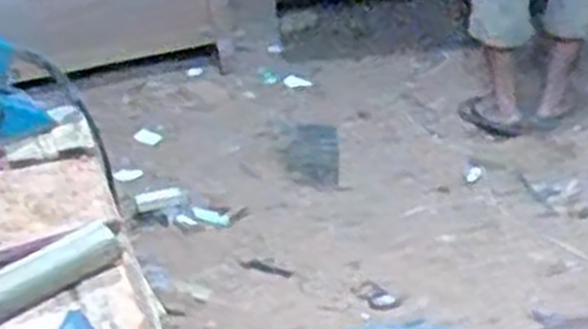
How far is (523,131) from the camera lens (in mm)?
2873

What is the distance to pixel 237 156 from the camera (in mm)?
2739

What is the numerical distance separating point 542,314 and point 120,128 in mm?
1411

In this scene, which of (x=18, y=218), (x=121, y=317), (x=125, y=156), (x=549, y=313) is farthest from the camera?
(x=125, y=156)

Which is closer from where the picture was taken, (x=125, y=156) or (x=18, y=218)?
(x=18, y=218)

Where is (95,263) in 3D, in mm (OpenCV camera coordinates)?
(-179, 89, 881)

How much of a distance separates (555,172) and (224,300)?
1.012 meters

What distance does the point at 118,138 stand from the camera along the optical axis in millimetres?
2874

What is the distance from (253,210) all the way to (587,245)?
0.781 m

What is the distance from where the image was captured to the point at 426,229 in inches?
93.01

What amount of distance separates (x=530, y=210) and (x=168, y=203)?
34.84 inches

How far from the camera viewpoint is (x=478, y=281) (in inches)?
83.70

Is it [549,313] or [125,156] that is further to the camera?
[125,156]

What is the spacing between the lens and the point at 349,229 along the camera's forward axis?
238.1 centimetres

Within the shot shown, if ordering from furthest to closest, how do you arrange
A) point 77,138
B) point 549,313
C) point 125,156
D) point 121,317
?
point 125,156 → point 549,313 → point 77,138 → point 121,317

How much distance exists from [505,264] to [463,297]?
0.165 m

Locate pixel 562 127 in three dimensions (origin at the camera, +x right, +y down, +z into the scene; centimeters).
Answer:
(75.9, -10.7, 283.7)

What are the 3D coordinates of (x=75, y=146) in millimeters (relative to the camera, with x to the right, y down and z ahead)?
(-240, -20, 1075)

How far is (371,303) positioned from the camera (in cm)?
203.5

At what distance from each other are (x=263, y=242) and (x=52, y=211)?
53.47 inches

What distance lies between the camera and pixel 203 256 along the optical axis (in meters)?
2.225

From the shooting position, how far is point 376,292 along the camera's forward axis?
6.830 feet

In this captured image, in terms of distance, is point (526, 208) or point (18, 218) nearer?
point (18, 218)
